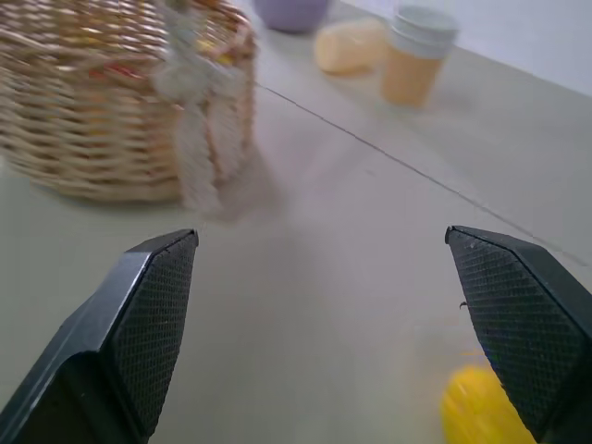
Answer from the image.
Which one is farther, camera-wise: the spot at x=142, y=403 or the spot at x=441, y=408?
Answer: the spot at x=441, y=408
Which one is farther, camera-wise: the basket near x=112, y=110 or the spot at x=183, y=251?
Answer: the basket near x=112, y=110
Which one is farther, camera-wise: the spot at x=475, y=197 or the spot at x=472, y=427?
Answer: the spot at x=475, y=197
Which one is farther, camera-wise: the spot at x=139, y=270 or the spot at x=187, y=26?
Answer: the spot at x=187, y=26
